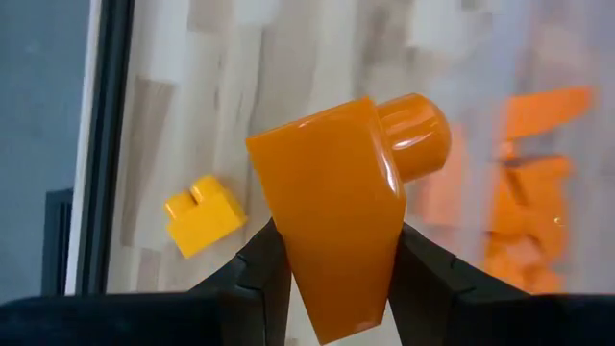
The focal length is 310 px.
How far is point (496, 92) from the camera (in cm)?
31.3
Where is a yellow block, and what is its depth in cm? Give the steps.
Pixel: (202, 212)
Endpoints: (169, 233), (232, 195)
Apparent span = √((232 − 169)² + (233 − 195)²) = 74 px
Physical span ≈ 6.8 cm
Distance from the camera = focal length × physical span ÷ apparent span = 310 × 6.8 ÷ 74 = 28.5 cm
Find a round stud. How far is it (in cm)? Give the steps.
Pixel: (412, 135)
Endpoints: (404, 96), (431, 172)
Apparent span = √((431 − 404)² + (172 − 96)²) = 81 px
Physical span ≈ 2.5 cm
Distance from the camera = focal length × physical span ÷ apparent span = 310 × 2.5 ÷ 81 = 9.6 cm
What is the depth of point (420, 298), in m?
0.073
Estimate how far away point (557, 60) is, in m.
0.311
